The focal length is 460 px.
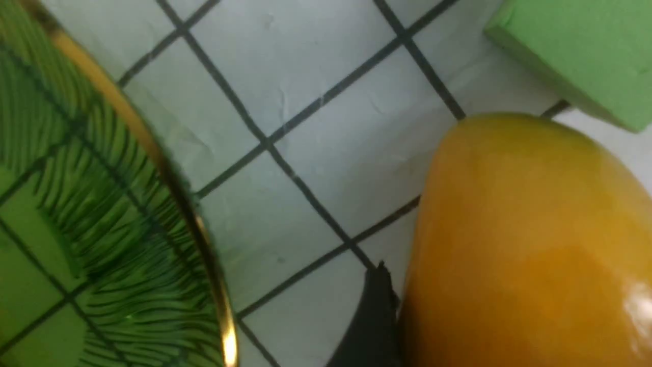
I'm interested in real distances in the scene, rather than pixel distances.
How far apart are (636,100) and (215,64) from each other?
0.109 m

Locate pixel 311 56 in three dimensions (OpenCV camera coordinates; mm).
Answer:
(-7, -39, 134)

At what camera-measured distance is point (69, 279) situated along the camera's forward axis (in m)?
0.173

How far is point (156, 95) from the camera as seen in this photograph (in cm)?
14.5

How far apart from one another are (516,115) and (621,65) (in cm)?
2.4

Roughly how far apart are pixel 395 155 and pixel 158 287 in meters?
0.097

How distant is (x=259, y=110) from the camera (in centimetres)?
14.1

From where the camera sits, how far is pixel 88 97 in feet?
0.477

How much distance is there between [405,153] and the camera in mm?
136

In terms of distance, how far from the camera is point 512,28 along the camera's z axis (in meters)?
0.092

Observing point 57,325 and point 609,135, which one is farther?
point 57,325

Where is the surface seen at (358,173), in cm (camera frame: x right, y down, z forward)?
(0.7, -0.6, 14.0)

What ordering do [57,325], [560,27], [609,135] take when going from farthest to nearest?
[57,325], [609,135], [560,27]

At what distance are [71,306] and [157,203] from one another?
61 mm

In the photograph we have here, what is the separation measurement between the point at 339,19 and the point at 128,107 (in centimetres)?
6.9

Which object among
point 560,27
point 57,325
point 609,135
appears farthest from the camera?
point 57,325

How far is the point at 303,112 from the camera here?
13.9 centimetres

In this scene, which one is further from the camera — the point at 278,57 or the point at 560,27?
the point at 278,57

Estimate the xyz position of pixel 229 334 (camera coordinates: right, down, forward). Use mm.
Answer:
(-34, 46, 150)

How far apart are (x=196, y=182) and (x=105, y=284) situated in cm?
5.7

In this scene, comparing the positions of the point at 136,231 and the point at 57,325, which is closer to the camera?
the point at 136,231

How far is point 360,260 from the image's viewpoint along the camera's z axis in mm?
148

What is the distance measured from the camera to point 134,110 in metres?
0.142
